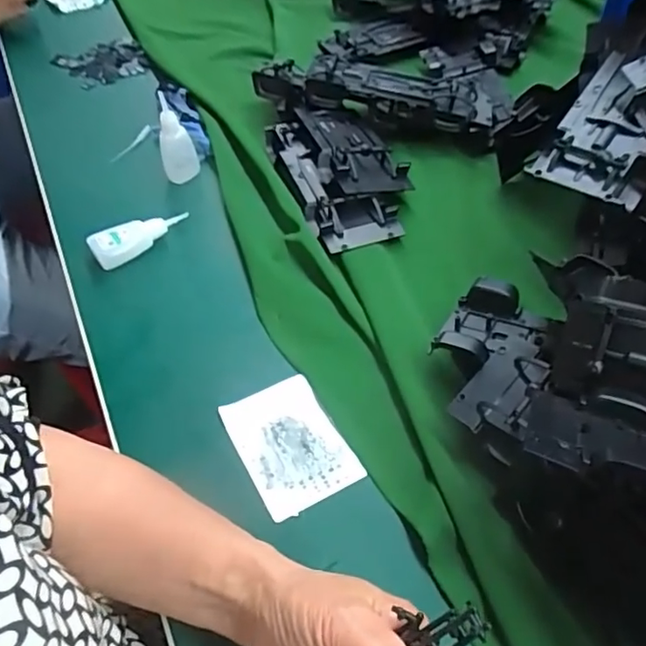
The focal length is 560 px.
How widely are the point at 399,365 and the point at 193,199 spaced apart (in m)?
0.29

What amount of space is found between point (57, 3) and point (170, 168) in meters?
0.47

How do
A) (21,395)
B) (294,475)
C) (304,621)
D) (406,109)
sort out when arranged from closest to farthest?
(304,621) < (21,395) < (294,475) < (406,109)

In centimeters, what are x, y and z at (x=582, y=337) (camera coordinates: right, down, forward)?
(14.5, 0.9, 30.2)

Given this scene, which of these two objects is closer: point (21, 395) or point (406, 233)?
point (21, 395)

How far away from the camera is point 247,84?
71.0 cm

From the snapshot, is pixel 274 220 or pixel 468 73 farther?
pixel 468 73

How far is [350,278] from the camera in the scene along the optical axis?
49.4 centimetres

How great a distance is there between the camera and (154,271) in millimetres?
517

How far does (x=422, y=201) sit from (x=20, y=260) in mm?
556

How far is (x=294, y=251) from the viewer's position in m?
0.51

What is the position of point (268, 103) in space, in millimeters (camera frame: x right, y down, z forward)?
(-56, -234, 648)

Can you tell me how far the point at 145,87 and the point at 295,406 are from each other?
48.7 cm

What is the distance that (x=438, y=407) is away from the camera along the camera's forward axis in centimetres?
38.8

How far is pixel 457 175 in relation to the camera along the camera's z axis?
591 mm

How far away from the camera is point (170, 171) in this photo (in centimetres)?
58.5

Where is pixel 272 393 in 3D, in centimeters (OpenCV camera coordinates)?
(-3.7, 5.4, 42.2)

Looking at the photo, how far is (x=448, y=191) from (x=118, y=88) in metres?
0.42

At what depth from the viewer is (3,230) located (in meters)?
0.83

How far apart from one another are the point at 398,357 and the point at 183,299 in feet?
0.63

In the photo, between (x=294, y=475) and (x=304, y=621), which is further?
(x=294, y=475)

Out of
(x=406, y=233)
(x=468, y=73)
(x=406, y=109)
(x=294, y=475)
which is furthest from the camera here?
(x=468, y=73)

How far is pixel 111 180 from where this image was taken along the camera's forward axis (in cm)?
60.6
